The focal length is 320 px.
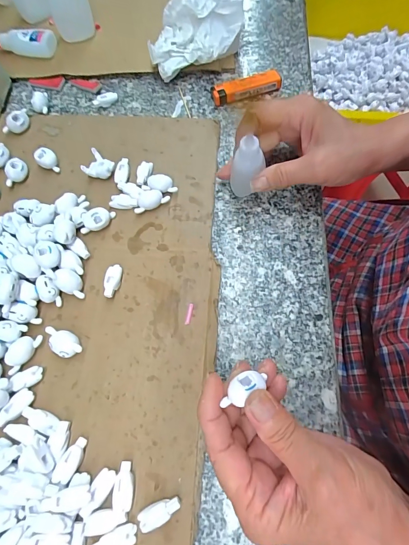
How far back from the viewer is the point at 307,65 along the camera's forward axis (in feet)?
1.284

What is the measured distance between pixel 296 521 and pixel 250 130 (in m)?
0.280

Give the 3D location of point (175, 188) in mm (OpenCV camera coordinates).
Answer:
(-28, -81, 312)

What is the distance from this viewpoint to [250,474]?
0.572 ft

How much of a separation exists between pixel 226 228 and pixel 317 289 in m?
0.101

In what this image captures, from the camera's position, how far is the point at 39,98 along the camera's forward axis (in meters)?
0.372

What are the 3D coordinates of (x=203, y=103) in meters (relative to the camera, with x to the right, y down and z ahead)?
(-0.001, -0.197, 0.374)

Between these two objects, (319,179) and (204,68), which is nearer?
(319,179)

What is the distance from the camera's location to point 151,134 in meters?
0.352

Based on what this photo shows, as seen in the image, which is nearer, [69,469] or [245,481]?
[245,481]

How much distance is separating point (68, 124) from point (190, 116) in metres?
0.135

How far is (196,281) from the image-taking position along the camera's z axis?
28.0 centimetres

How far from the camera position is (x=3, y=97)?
1.250ft

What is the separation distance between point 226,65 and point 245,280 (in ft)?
0.913

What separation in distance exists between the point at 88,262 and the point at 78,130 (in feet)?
0.534

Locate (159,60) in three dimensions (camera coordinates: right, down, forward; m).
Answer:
(-0.051, -0.241, 0.370)

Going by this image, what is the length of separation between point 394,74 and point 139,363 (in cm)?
79.8

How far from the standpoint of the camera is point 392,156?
267 millimetres

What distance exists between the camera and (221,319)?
0.268 meters

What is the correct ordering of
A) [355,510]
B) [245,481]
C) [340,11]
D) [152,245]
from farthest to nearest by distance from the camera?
[340,11], [152,245], [245,481], [355,510]

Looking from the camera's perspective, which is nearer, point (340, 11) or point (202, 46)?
point (202, 46)

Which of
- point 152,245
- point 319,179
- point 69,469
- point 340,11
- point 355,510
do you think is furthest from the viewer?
point 340,11

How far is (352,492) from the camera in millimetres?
148
